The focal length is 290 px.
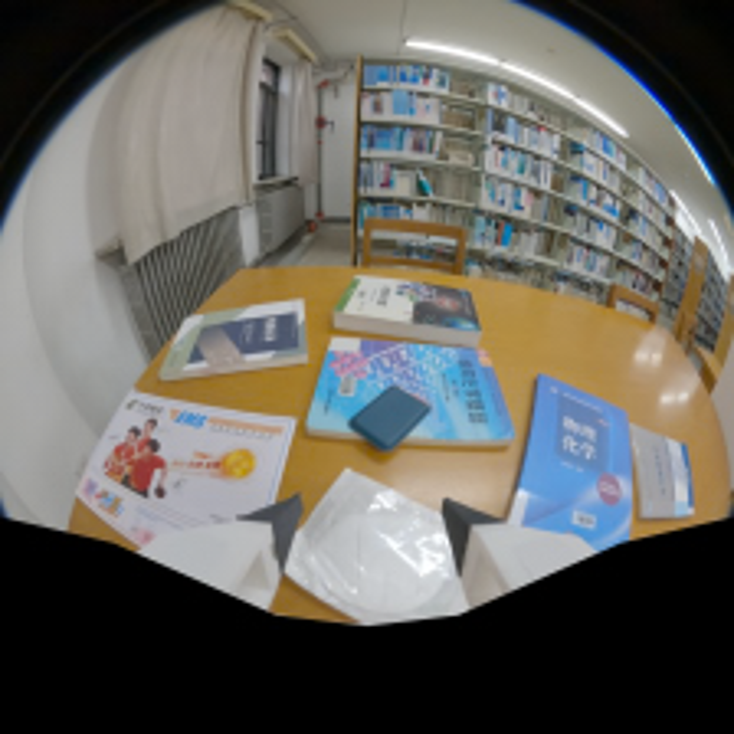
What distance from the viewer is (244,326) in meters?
0.48

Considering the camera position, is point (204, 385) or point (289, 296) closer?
point (204, 385)

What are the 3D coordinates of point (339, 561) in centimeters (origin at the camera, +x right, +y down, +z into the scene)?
(-2.5, 17.5, 21.6)

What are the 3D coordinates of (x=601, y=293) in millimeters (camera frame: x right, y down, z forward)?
(2708, -878, 2370)

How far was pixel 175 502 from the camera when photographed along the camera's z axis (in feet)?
0.80

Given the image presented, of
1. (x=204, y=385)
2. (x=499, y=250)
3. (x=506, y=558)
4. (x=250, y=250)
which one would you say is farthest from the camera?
(x=250, y=250)

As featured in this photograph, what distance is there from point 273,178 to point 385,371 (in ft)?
11.62

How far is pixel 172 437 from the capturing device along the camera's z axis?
1.022 feet

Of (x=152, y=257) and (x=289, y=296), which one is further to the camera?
(x=152, y=257)

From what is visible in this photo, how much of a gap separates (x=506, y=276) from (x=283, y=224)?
8.388ft

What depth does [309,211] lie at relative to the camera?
3912 millimetres

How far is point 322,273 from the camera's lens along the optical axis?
0.71 meters

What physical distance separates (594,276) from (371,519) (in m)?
3.05

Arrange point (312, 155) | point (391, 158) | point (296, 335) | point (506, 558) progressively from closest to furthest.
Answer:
point (506, 558)
point (296, 335)
point (391, 158)
point (312, 155)

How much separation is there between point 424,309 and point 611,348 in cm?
50.8

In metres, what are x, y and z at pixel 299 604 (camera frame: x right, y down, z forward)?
(-0.060, 0.211, 0.184)

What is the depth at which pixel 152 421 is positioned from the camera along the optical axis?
0.33m

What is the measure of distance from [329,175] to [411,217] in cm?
251.9

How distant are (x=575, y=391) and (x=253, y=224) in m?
3.03

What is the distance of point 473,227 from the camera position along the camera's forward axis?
2.01 m

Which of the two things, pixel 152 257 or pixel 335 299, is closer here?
pixel 335 299

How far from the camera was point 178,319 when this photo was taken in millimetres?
1403

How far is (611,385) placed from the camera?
1.361 ft
